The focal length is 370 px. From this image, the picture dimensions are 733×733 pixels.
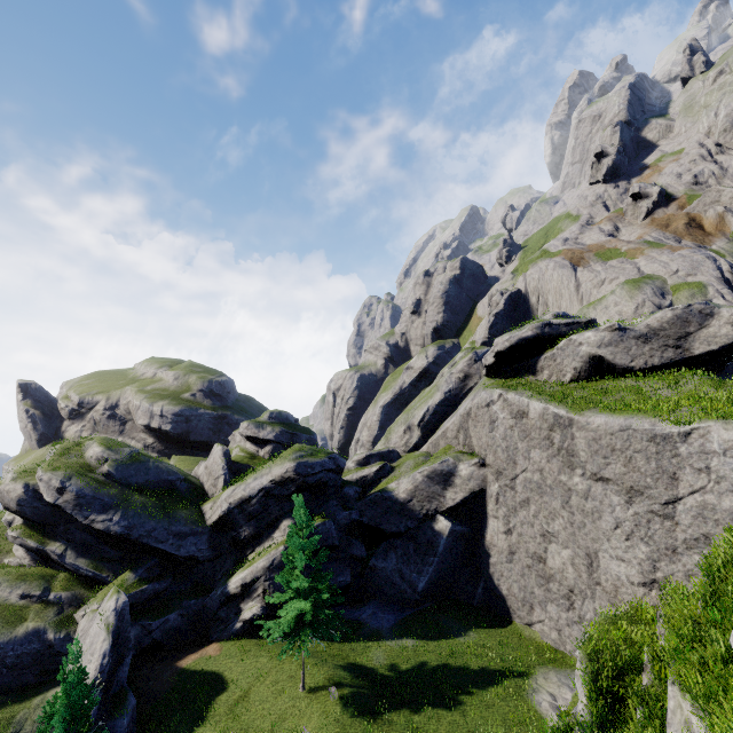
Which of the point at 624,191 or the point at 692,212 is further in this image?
the point at 624,191

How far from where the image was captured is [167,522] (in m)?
28.9

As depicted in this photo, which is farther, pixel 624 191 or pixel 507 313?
pixel 624 191

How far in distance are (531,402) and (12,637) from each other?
1518 inches

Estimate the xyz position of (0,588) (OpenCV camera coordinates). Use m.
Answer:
(-26.19, 15.86, 26.23)

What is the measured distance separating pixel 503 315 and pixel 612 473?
37290mm

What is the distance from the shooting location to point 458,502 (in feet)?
104

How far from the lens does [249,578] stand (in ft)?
89.0

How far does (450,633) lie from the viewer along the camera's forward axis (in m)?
26.8

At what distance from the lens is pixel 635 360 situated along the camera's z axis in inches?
1074

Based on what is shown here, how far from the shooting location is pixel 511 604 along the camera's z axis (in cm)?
2836

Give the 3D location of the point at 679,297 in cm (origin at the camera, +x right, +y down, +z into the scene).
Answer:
(3304, -731, 3866)

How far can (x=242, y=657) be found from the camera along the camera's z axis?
24.4 metres

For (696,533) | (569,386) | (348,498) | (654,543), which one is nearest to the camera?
(696,533)

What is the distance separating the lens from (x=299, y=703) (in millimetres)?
20359

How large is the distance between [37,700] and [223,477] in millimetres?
16714

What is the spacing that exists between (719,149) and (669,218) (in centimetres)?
2344

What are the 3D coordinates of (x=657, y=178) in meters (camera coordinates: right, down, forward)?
(53.88, -34.83, 67.75)

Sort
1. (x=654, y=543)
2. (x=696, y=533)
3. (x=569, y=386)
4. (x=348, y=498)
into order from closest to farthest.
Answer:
(x=696, y=533), (x=654, y=543), (x=569, y=386), (x=348, y=498)

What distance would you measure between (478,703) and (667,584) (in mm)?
11759

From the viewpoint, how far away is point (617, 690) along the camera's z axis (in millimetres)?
14656

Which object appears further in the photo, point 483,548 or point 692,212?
point 692,212

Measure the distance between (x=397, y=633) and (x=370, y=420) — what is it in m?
39.6
